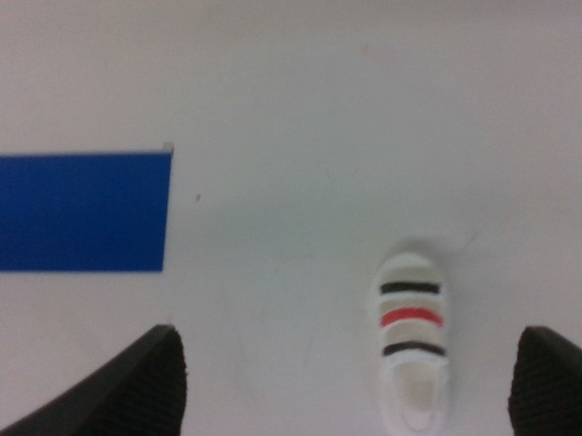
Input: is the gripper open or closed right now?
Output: the gripper is open, with a wide gap between its fingers.
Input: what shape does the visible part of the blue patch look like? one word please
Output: rectangle
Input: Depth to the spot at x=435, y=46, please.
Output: 18.0 inches
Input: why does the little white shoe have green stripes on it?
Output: its stripes aren't green, they're black and red.
